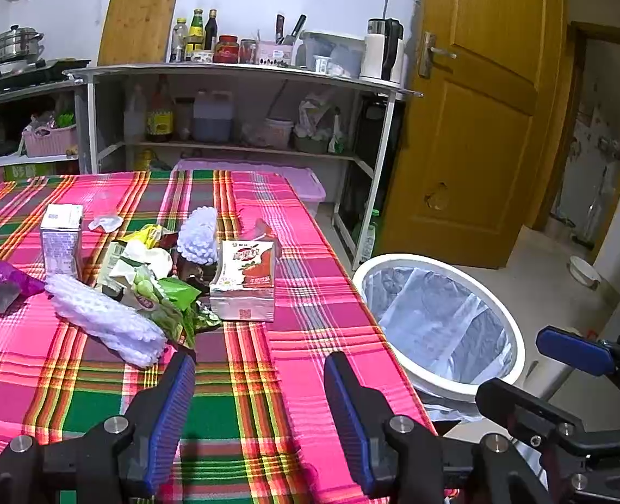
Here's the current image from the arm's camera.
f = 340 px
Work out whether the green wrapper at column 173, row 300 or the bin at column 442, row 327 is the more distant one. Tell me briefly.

The bin.

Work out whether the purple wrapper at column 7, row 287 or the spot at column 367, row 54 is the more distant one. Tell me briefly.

The spot at column 367, row 54.

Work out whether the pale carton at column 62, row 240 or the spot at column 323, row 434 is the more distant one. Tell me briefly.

The pale carton at column 62, row 240.

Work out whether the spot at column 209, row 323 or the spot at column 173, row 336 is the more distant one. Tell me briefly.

The spot at column 209, row 323.

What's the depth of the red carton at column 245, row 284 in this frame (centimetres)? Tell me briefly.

Somewhere near 25.4 centimetres.

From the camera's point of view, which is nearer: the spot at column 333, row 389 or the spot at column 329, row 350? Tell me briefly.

The spot at column 333, row 389 is nearer the lens.

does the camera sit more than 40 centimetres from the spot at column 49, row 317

no

